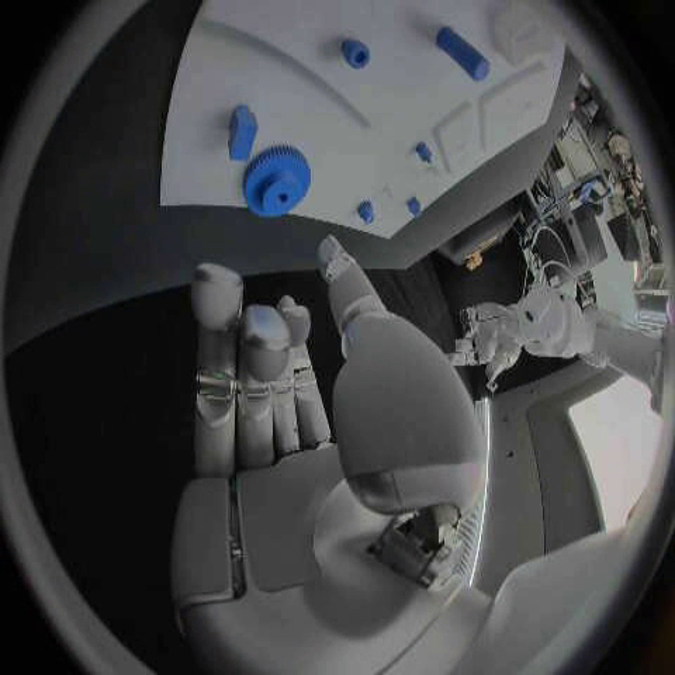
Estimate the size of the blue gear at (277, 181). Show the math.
True size ≈ 4.9 cm
Edge pixels: (277, 146), (277, 215)
Apparent size = 215 − 146 = 69 px
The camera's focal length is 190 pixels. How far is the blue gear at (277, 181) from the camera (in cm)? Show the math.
Depth = focal length × true size / apparent size = 190 × 4.9 / 69 = 13.5 cm
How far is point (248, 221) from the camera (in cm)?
18.0
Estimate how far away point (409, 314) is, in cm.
125.8
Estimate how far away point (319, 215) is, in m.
0.220
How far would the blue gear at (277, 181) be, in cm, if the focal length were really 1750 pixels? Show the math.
Depth = focal length × true size / apparent size = 1750 × 4.9 / 69 = 124.3 cm
